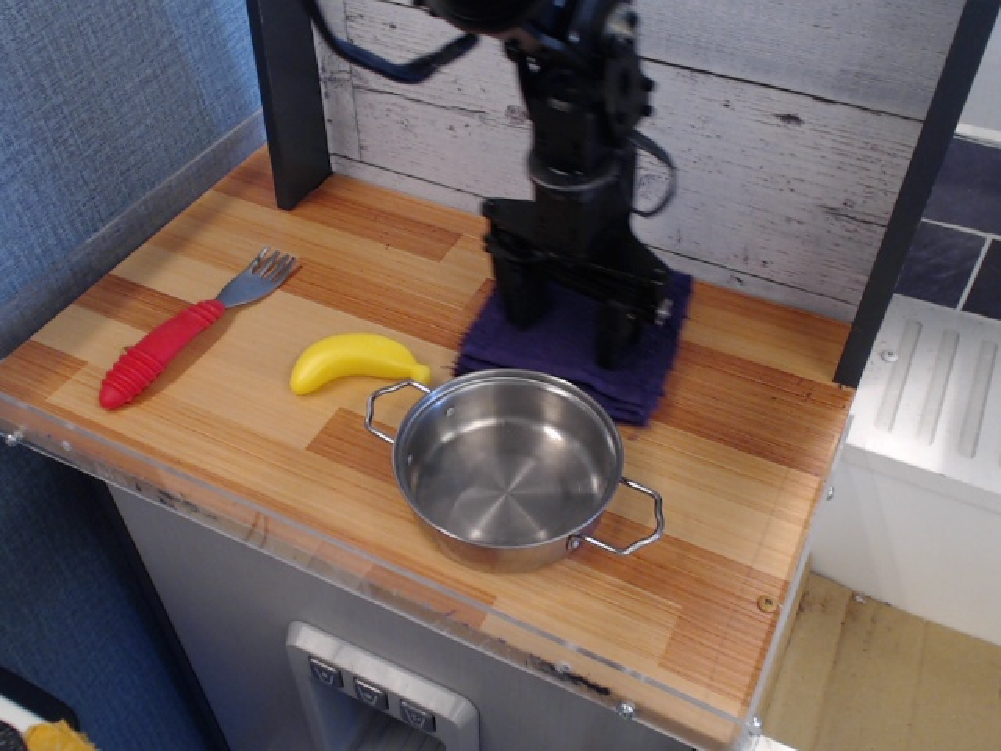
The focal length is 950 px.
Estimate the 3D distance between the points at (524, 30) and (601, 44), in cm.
4.9
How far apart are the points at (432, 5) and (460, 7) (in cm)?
1.5
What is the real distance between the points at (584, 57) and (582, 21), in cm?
1.6
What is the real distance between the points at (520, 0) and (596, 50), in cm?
7.1
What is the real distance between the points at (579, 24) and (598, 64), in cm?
3.0
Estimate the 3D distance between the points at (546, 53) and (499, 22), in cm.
5.1
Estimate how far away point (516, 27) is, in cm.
29.6
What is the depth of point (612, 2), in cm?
34.6
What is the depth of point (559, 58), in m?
0.348
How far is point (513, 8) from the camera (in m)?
0.289
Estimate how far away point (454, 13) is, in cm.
29.4
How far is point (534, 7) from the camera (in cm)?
29.0
